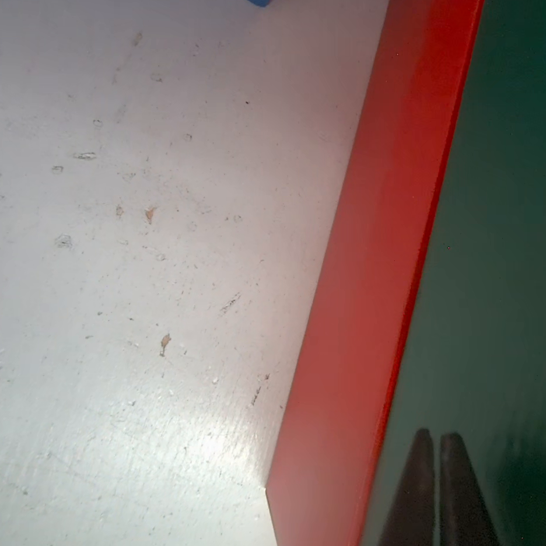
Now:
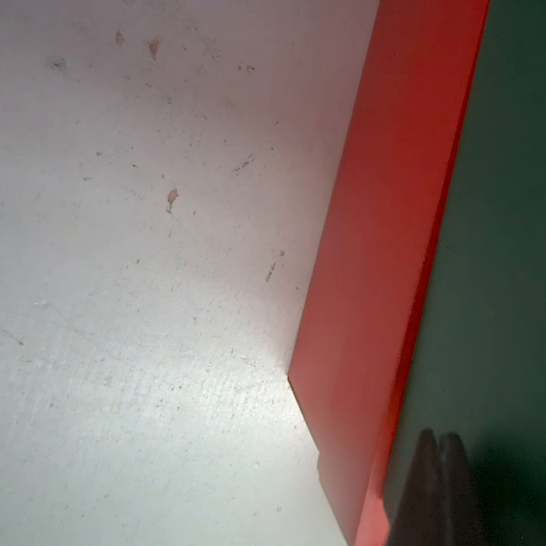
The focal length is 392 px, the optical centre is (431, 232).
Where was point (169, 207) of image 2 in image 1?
[162, 351]
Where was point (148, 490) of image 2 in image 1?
out of view
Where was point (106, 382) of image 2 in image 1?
[102, 518]
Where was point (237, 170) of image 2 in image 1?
[225, 308]
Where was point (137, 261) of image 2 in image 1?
[133, 403]
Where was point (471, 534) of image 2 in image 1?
on the gripper
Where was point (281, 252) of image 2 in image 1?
[266, 376]
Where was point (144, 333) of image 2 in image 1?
[138, 468]
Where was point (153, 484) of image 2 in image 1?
out of view
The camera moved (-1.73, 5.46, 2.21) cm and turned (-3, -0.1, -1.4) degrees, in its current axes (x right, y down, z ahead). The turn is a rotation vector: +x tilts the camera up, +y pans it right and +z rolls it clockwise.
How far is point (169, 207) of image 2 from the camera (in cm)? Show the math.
Same point in image 1: (162, 351)
Lens distortion: small, but non-square pixels can throw off triangulation
Depth by eye ≈ 18.4 cm
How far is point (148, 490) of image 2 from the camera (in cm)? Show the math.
Same point in image 1: out of view, so can't triangulate
Depth by eye ≈ 19.3 cm
